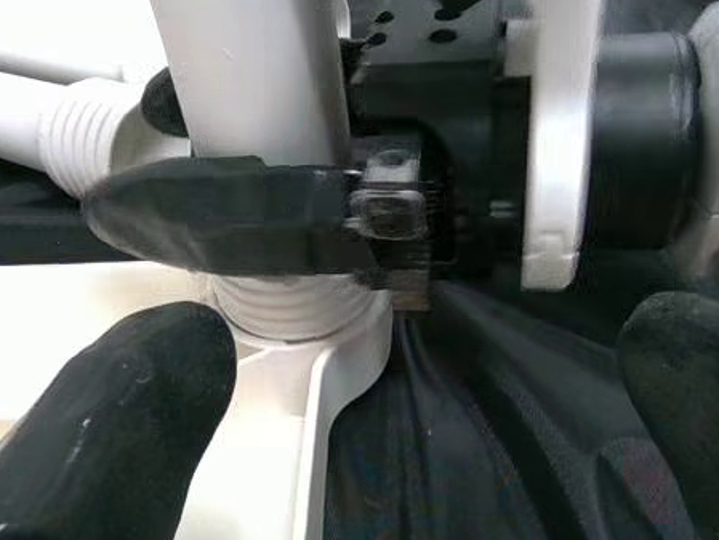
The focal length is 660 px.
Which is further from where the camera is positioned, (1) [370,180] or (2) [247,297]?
(2) [247,297]

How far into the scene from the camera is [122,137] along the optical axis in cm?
21.9

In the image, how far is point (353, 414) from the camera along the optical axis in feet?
0.604

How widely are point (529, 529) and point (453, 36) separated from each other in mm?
114

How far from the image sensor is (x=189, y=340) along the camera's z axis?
0.287ft

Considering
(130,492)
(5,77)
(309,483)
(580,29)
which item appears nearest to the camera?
(130,492)

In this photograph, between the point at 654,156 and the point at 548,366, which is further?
the point at 548,366

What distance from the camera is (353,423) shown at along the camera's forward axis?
18.2 cm

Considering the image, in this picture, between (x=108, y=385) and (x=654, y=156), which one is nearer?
(x=108, y=385)

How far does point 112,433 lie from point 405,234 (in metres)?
0.066

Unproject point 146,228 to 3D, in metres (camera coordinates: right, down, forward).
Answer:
(-0.043, -0.008, 0.132)

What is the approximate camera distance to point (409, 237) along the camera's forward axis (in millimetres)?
118

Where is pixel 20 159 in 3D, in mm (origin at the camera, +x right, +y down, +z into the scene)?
(-129, -42, 250)

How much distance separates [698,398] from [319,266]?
2.78 inches

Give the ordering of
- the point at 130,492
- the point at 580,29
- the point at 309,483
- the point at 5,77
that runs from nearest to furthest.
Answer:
the point at 130,492, the point at 580,29, the point at 309,483, the point at 5,77

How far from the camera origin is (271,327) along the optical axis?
6.73 inches

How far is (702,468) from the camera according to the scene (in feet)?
0.253

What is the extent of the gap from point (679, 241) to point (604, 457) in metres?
0.068

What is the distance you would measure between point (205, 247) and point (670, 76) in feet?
0.299

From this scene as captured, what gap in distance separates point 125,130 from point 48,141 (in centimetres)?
3.4

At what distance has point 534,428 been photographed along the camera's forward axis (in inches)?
6.89

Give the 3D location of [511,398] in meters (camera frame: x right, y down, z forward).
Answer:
(0.043, 0.036, 0.183)

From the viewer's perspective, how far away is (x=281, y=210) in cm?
12.0
